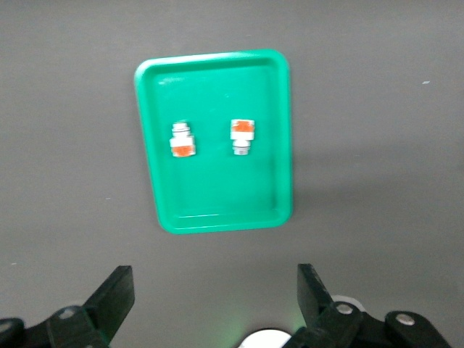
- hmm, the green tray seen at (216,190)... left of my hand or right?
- The green tray seen at (216,190)? left.
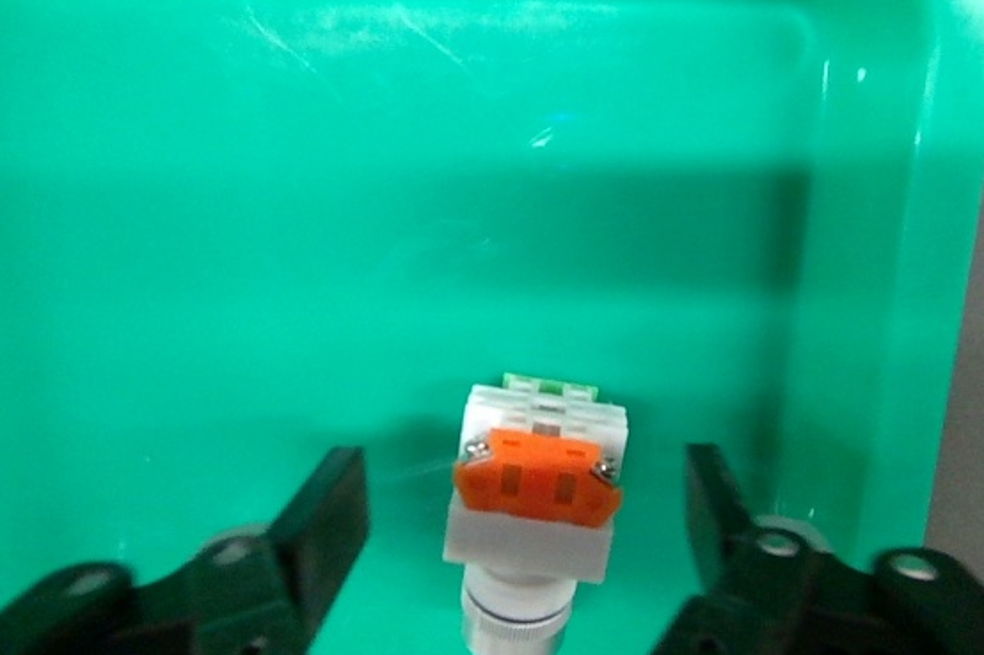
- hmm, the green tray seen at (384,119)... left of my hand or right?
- The green tray seen at (384,119)? left.
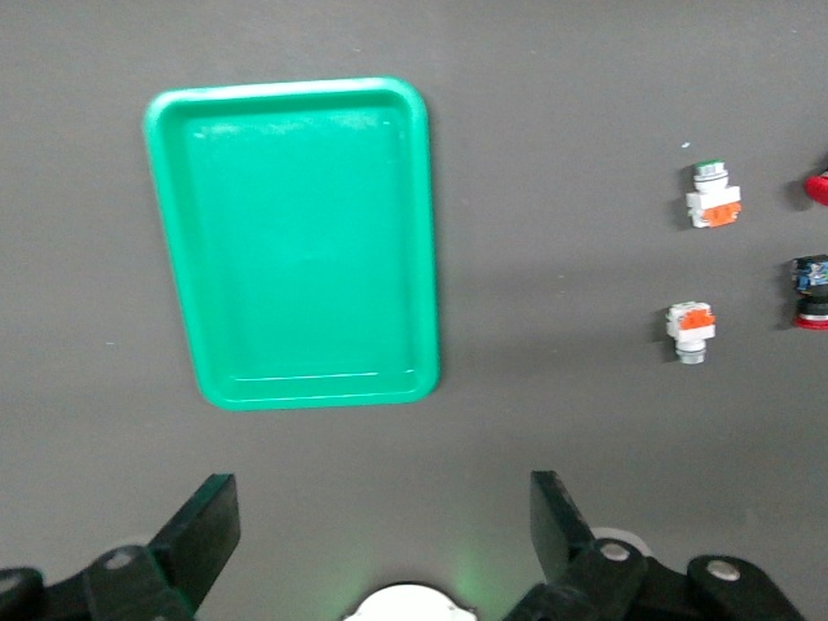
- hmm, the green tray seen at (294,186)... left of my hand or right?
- The green tray seen at (294,186)? left.
